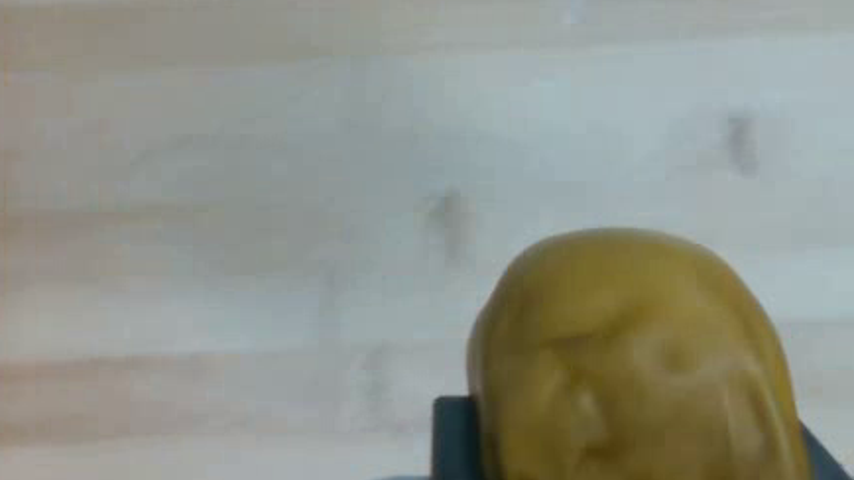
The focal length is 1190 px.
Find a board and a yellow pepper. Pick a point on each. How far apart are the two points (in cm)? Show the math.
Board: pixel (374, 168), depth ≈ 38.1 cm
Yellow pepper: pixel (638, 431), depth ≈ 14.3 cm
Gap across the image ≈ 6.1 cm
Depth gap = 38.1 − 14.3 = 23.8 cm
Straight-line distance = √(gap across the image² + depth gap²) = √(6.1² + 23.8²) = 24.6 cm
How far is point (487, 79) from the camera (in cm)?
39.1
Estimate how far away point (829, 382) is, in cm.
36.6
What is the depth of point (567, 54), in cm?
39.4
